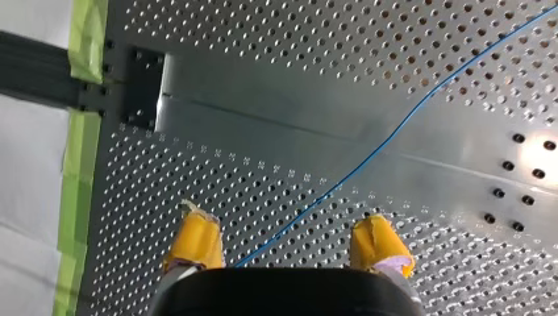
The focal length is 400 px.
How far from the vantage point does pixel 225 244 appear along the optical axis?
525 mm

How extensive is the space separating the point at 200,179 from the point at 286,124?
13.7 centimetres

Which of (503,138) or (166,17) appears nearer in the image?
(503,138)

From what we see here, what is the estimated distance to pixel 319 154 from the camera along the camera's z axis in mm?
472

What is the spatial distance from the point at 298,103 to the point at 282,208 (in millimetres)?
133

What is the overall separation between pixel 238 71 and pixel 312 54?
9.2cm

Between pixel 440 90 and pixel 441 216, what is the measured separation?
0.460 feet

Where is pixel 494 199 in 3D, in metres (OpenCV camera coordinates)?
(0.231, 0.033, 0.432)

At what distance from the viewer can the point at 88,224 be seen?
0.575m

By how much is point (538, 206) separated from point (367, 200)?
177 millimetres

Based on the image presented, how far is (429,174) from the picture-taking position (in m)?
0.444

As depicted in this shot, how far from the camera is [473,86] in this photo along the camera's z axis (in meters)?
0.418

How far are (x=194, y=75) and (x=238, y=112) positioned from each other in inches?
2.89

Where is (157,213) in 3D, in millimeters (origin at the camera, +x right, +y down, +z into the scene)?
(-169, 61, 543)

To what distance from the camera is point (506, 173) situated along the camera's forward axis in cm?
42.4

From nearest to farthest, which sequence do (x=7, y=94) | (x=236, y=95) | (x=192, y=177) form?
(x=236, y=95), (x=192, y=177), (x=7, y=94)

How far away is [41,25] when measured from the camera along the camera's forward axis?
53.8 centimetres

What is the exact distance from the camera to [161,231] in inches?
21.57

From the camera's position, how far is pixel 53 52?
541mm

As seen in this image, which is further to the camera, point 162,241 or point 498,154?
point 162,241

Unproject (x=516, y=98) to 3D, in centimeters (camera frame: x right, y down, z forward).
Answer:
(24.2, -7.3, 40.9)

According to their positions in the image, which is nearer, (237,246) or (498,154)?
(498,154)

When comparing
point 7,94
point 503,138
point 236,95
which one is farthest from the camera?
point 7,94
